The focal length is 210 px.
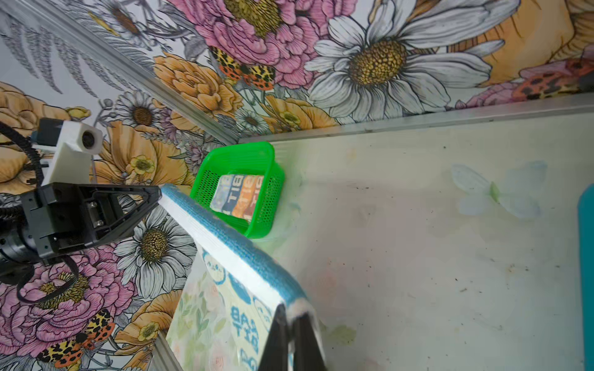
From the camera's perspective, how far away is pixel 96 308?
620 millimetres

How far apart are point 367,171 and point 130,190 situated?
0.409 metres

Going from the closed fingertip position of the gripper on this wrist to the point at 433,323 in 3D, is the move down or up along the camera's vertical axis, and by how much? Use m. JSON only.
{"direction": "down", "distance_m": 0.125}

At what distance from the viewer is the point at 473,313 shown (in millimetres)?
284

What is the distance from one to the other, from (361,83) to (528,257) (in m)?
0.359

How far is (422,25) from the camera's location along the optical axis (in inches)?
11.25

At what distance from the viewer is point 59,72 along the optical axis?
52.6 cm

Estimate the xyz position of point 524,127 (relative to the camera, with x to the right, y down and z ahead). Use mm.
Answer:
(351, -98, 314)

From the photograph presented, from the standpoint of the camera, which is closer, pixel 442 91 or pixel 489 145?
pixel 489 145

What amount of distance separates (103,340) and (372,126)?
0.970m

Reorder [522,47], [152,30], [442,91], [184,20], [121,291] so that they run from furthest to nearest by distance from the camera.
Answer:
[121,291] → [152,30] → [184,20] → [442,91] → [522,47]

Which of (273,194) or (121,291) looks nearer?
(273,194)

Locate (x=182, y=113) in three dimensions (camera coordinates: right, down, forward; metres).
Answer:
(-0.387, -0.271, 0.734)

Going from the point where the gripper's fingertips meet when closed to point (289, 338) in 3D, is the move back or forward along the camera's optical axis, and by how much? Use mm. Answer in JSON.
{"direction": "back", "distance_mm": 19}

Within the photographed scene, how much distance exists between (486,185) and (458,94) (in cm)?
15.8

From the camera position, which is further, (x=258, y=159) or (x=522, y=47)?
(x=258, y=159)

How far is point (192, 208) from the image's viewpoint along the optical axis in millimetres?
187

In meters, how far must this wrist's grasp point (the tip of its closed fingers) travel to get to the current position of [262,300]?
0.015

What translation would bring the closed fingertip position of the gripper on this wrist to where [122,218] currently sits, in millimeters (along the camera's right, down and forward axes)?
(-194, -26, 145)

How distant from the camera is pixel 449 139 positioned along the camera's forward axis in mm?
370

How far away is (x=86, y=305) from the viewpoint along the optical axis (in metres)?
0.604

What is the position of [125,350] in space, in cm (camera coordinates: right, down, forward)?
(-54.9, 47.4, 68.3)

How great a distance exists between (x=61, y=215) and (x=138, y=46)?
1.707 feet

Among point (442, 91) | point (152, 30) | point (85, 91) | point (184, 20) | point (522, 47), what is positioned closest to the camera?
point (522, 47)

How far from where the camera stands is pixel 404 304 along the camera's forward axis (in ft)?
1.097

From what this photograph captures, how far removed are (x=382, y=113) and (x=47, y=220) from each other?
555 millimetres

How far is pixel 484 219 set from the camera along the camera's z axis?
1.009 ft
